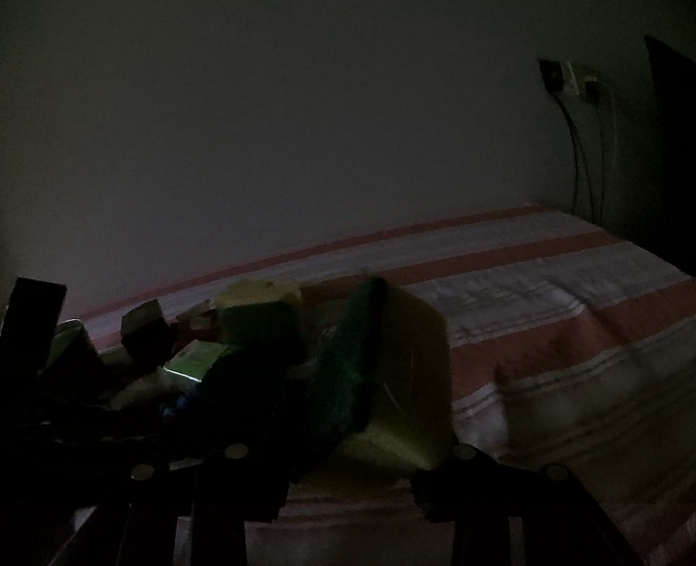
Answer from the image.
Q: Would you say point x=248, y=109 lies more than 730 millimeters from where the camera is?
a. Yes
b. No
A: b
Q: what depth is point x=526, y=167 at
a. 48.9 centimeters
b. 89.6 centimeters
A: a
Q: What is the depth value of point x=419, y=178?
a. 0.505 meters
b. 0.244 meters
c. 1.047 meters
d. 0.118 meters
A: a
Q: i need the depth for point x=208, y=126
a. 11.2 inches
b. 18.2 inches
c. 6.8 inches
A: b
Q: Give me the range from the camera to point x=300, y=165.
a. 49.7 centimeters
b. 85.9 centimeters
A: a
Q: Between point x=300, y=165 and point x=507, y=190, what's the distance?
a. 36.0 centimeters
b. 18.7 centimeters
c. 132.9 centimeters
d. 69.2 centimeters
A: a
